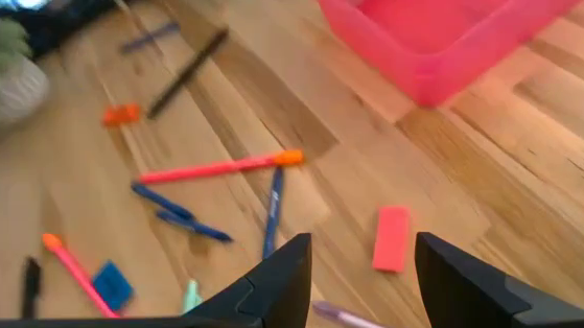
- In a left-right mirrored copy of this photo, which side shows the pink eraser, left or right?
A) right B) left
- B
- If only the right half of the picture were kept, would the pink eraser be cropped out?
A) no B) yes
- A
